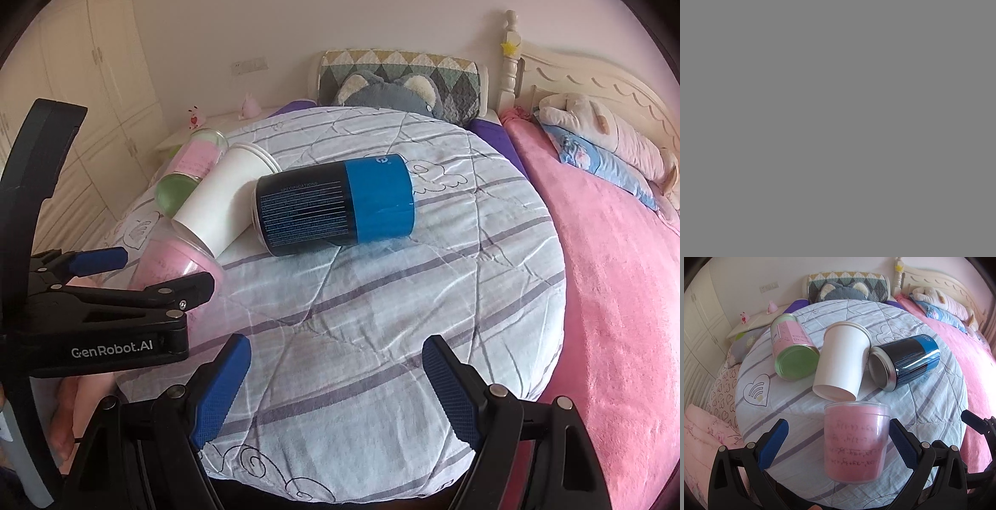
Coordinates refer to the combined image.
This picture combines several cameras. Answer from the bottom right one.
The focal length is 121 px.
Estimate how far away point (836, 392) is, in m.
0.13
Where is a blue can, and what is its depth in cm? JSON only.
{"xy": [906, 364], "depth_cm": 12.4}
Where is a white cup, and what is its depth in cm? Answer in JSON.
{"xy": [842, 360], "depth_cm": 12.9}
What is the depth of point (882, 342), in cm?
22.0
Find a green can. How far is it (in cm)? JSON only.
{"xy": [793, 350], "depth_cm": 13.8}
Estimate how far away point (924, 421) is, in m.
0.13
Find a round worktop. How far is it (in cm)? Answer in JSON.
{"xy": [928, 397], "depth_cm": 14.9}
